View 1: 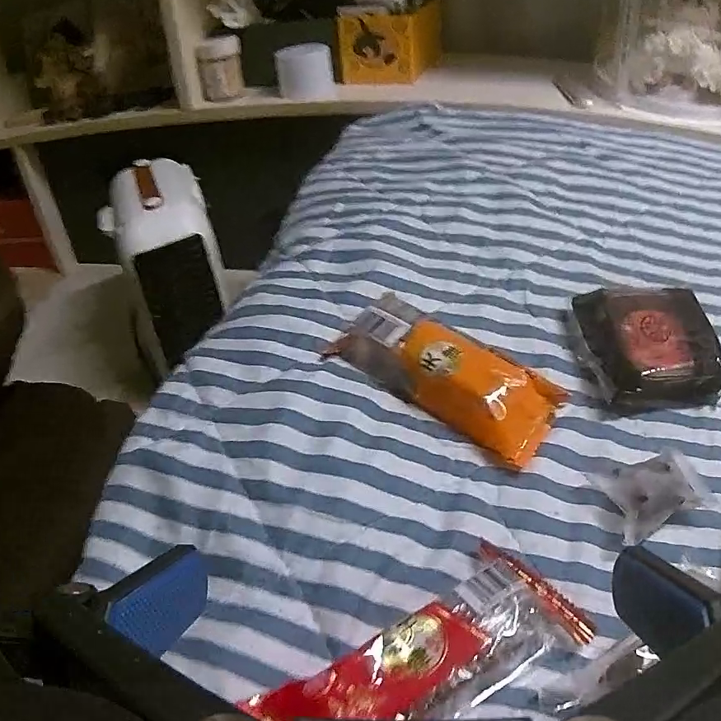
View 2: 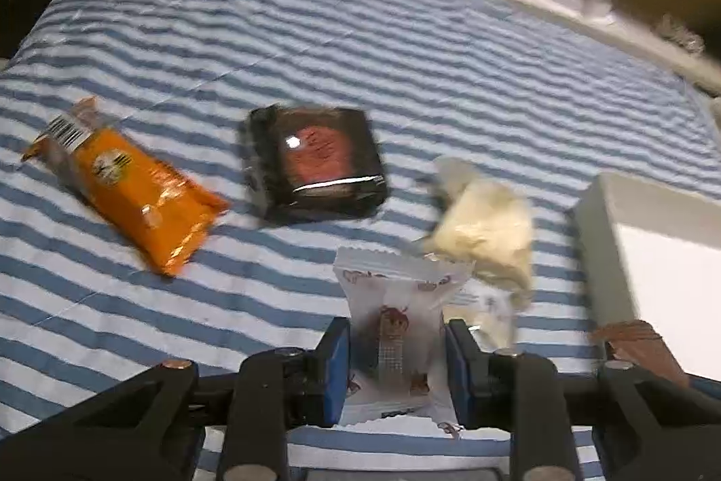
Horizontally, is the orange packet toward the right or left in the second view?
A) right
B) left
B
